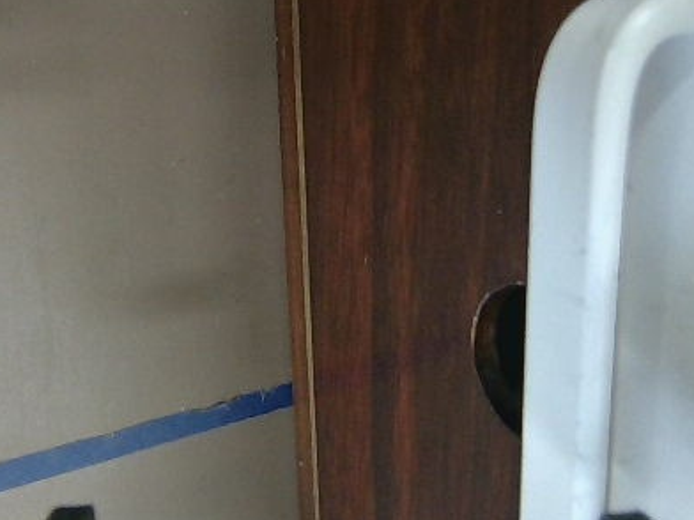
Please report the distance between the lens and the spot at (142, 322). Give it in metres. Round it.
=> ~0.27 metres.
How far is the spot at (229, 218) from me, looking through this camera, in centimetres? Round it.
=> ~28 centimetres.
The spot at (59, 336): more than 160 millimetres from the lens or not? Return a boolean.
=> True
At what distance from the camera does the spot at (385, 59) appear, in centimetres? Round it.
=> ~22 centimetres.
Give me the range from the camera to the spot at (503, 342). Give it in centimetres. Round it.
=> ~21 centimetres.
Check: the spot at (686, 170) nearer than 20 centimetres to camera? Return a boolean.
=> True
